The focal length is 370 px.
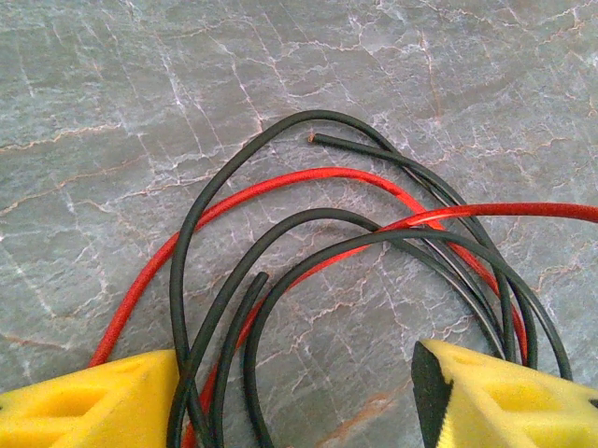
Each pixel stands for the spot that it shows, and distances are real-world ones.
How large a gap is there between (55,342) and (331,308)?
7.3 centimetres

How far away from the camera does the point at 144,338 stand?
9.3 cm

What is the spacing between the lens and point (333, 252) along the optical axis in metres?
0.112

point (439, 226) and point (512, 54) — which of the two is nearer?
point (439, 226)

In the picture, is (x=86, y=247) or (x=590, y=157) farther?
(x=590, y=157)

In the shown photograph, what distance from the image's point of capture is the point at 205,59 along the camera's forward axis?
11.8 cm

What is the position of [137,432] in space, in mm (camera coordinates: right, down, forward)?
(-29, 39, 68)

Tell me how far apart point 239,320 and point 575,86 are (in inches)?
8.32

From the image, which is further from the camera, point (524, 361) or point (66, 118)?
point (524, 361)

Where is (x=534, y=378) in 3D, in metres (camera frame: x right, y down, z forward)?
(0.046, 0.029, 0.069)

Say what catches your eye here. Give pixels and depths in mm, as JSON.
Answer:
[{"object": "grey counter", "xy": [112, 84], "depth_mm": 105}]

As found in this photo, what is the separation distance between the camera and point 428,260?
0.420 ft

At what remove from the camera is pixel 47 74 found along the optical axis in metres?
0.099

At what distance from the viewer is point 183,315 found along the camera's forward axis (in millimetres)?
95

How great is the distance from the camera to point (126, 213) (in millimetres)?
99

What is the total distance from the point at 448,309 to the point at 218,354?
8.1cm

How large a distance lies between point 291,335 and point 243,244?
0.030m

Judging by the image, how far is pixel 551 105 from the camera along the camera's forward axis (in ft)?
0.591
